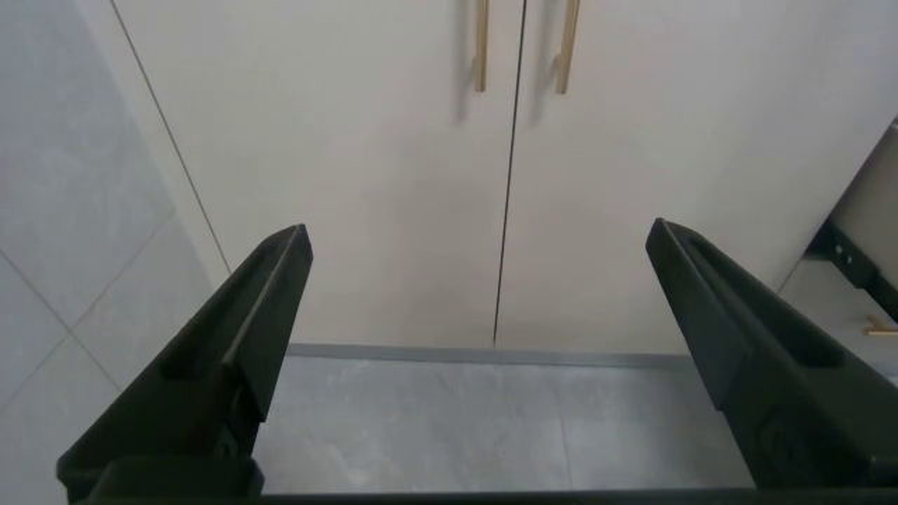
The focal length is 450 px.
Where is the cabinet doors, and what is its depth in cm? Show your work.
Pixel: (633, 211)
Endpoints: (514, 177), (852, 177)
Apparent size = 852 - 514 = 338 px
Actual size: about 39.4 cm
Distance = focal length * actual size / apparent size = 450 * 39.4 / 338 = 52.5 cm
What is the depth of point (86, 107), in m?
0.462
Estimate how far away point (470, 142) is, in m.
0.521
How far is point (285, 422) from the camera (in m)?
0.797
